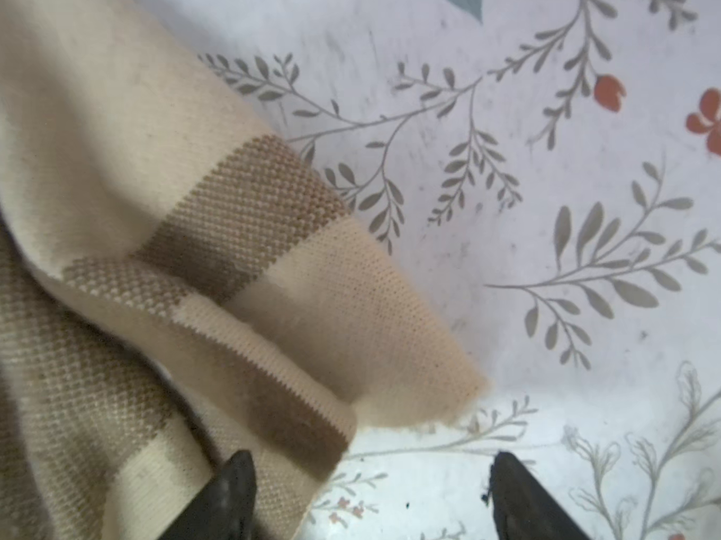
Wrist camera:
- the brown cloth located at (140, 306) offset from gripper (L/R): left: 0.061 meters
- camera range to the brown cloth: 0.092 meters
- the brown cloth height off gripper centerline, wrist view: up: 0.039 meters
